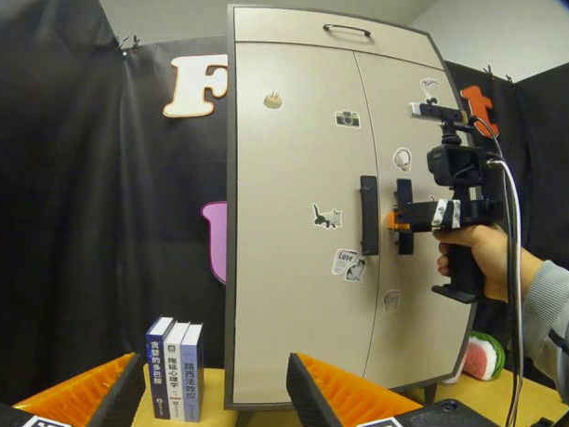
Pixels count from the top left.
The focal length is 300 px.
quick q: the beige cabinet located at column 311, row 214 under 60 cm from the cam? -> yes
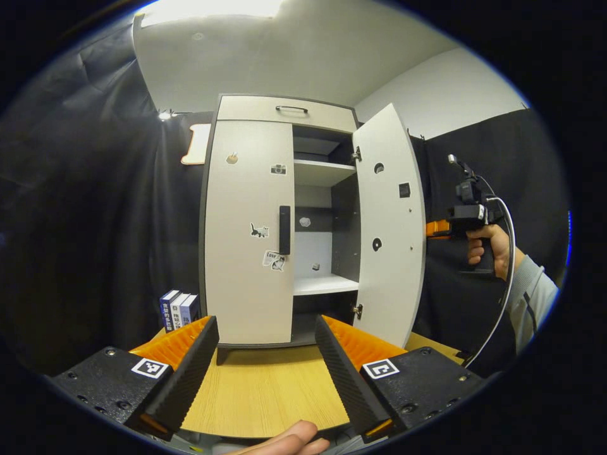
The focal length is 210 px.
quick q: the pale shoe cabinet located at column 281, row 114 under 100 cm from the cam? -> yes
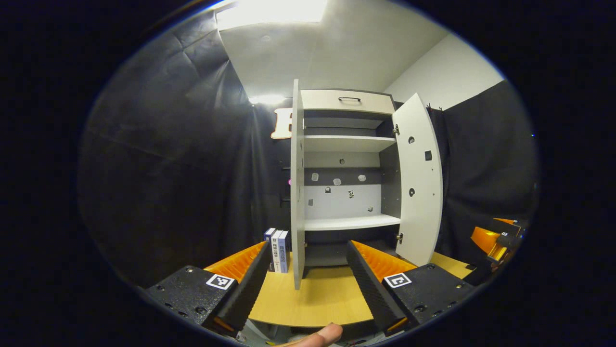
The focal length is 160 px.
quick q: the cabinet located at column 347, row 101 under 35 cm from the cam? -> no
